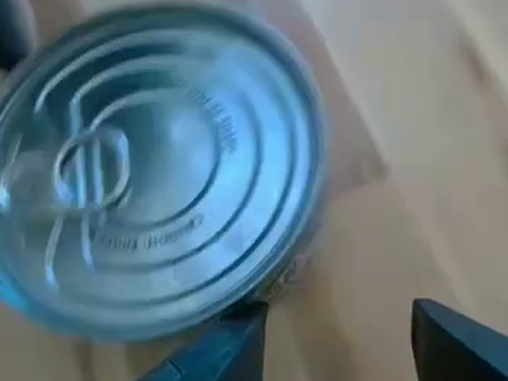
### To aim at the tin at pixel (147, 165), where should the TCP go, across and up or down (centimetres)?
4.7 cm to the left, 3.3 cm up

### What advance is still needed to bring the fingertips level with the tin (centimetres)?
1.5 cm

